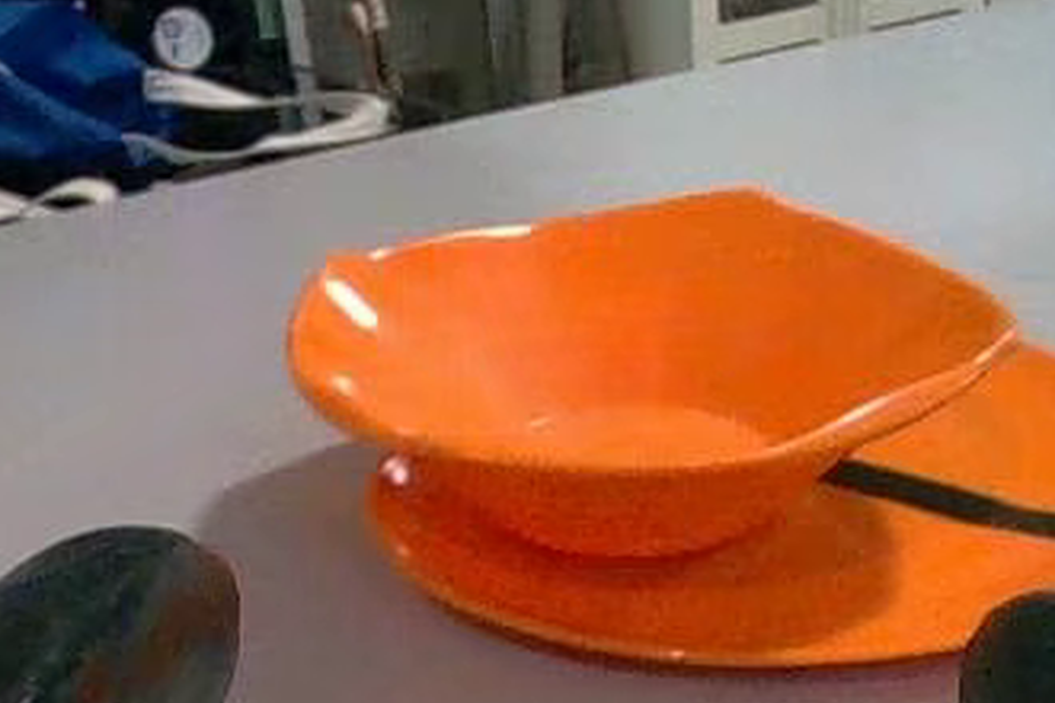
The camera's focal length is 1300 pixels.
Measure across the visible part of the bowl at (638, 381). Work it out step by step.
Actual size: about 17.2 cm
Edge pixels: (347, 429), (1010, 321)
Size in pixels = sqrt((1010 - 347)^2 + (429 - 321)^2) = 672 px
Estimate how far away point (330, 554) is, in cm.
37.5
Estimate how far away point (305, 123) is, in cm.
93.0
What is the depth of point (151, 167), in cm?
88.8
